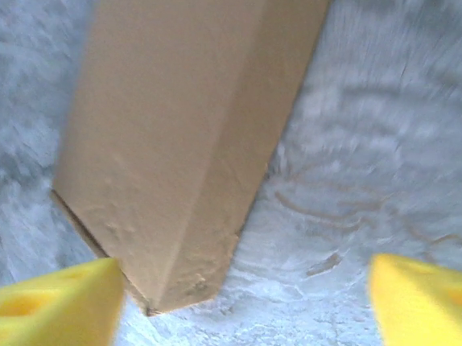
Question: how far r the fingers from the cardboard at pixel (200, 48)
Answer: around 0.123 metres

